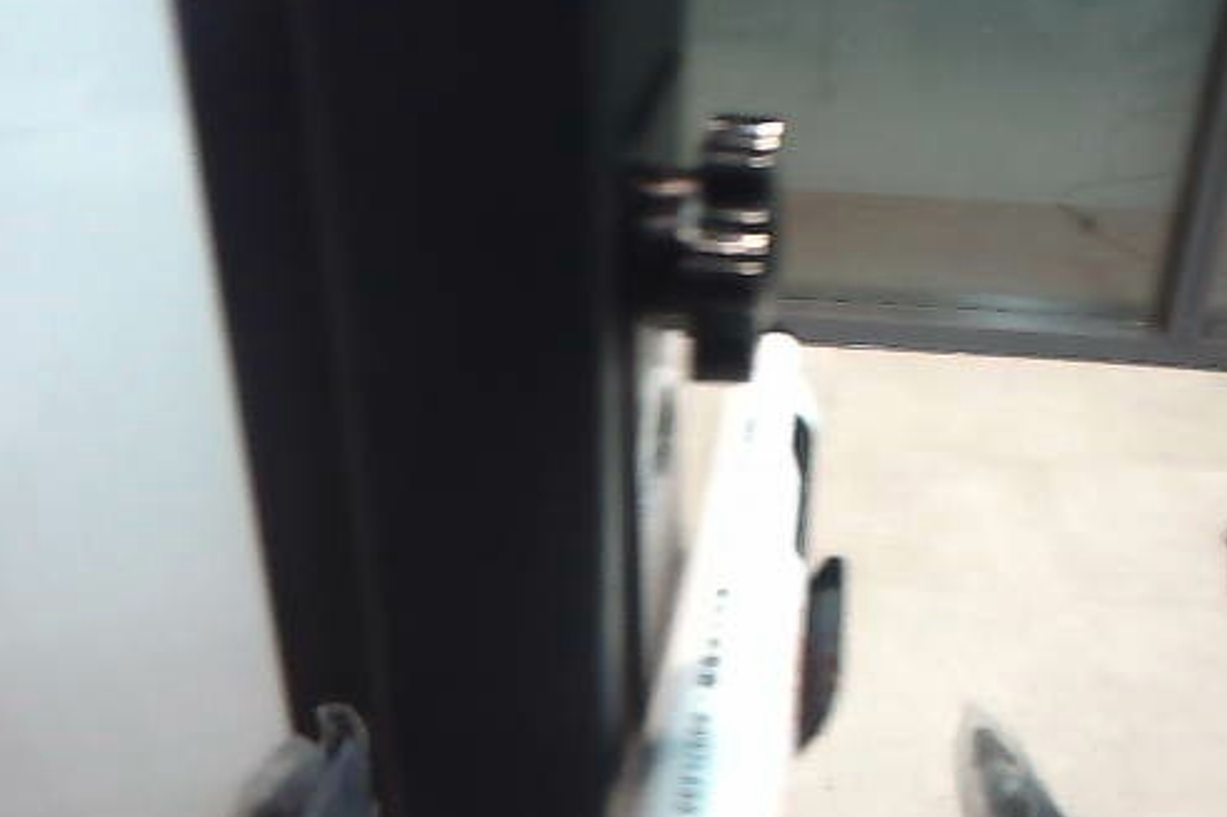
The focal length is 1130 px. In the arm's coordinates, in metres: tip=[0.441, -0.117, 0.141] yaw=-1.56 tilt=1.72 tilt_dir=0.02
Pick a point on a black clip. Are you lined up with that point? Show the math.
Black clip: at (720, 238)
Where the gripper would land if it went straight down: (665, 751)
Offset right in the image ≈ 0.003 m
Offset up in the image ≈ 0.009 m
Image right, in the arm's axes = (cos(yaw), sin(yaw)) = (cos(-1.56), sin(-1.56)) = (0.011, -1.000)
Image up, in the arm's axes = (-sin(yaw), cos(yaw)) = (1.000, 0.011)
Move = offset right * image right + offset up * image up = 0.003 * (0.011, -1.000) + 0.009 * (1.000, 0.011) = (0.009, -0.003) m
Target = tip + move = (0.441, -0.117) + (0.009, -0.003) = (0.450, -0.120) m
Distance to move = sqrt(0.009^2 + (-0.003)^2) = 0.009 m
Lined up (within 0.02 m)? 0.009 < 0.02, so yes
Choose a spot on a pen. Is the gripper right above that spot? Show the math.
Pen: at (733, 638)
Where the gripper would land if it went straight down: (665, 751)
Offset right in the image ≈ 0.005 m
Offset up in the image ≈ 0.015 m
Image right, in the arm's axes = (cos(yaw), sin(yaw)) = (cos(-1.56), sin(-1.56)) = (0.011, -1.000)
Image up, in the arm's axes = (-sin(yaw), cos(yaw)) = (1.000, 0.011)
Move = offset right * image right + offset up * image up = 0.005 * (0.011, -1.000) + 0.015 * (1.000, 0.011) = (0.015, -0.005) m
Target = tip + move = (0.441, -0.117) + (0.015, -0.005) = (0.456, -0.122) m
Distance to move = sqrt(0.015^2 + (-0.005)^2) = 0.016 m
Lined up (within 0.02 m)? 0.016 < 0.02, so yes
